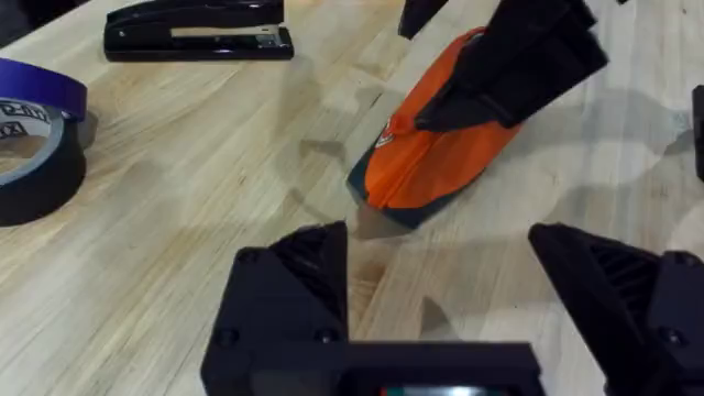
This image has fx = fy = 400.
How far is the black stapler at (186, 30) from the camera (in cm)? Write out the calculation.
True span ≈ 17.8 cm
Edge pixels: (105, 30), (287, 30)
Apparent span = 287 − 105 = 182 px
Distance from the camera = focal length × true span ÷ apparent span = 400 × 17.8 ÷ 182 = 39.1 cm
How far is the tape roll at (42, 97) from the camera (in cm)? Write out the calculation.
True span ≈ 10.4 cm
Edge pixels: (43, 69), (43, 216)
Apparent span = 216 − 69 = 147 px
Distance from the camera = focal length × true span ÷ apparent span = 400 × 10.4 ÷ 147 = 28.3 cm
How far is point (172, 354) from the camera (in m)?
0.27
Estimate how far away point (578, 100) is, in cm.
51.7
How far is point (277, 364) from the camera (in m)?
0.09
